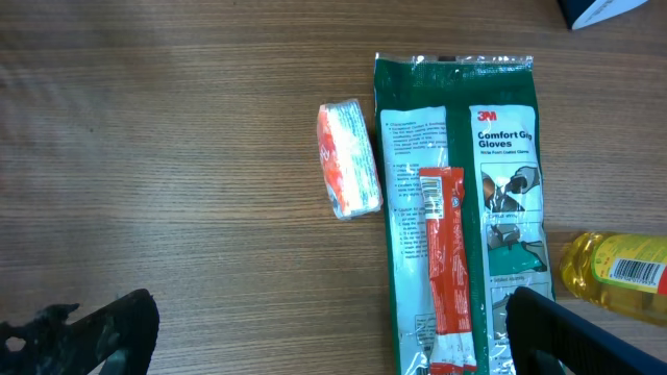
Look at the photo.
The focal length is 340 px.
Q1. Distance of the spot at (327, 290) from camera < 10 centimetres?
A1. Nope.

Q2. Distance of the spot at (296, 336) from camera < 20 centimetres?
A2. Nope.

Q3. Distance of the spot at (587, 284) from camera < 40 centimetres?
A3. Yep.

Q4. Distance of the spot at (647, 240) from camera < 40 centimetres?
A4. Yep.

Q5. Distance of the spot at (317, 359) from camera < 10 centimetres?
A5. Nope.

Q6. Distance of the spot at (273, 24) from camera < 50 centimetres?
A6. Yep.

